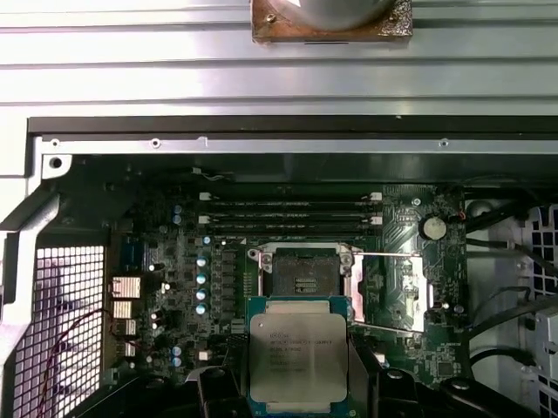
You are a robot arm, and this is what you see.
Question: I want to know how far the surface at (554, 288) is from the camera. (Unit: centimeters)
Answer: The depth is 28.6 cm.

Question: I want to know how far the surface at (139, 35) is from the camera. (Unit: centimeters)
Answer: The depth is 34.3 cm.

Question: I want to know how far the surface at (268, 255) is from the camera. (Unit: centimeters)
Answer: The depth is 30.4 cm.

Question: I want to know how far the surface at (167, 156) is from the camera. (Unit: centimeters)
Answer: The depth is 17.1 cm.

Question: I want to know how far the surface at (38, 98) is from the camera. (Unit: centimeters)
Answer: The depth is 34.0 cm.

Question: I want to know how far the surface at (323, 379) is from the camera. (Unit: centimeters)
Answer: The depth is 15.0 cm.

Question: How much distance separates the camera from the surface at (333, 341)? (Unit: centimeters)
Answer: 15.1 cm, roughly.

Question: What is the distance between the surface at (38, 98) and the surface at (167, 156), measured point to point? (Unit: centimeters)
Answer: Approximately 26.3 cm.

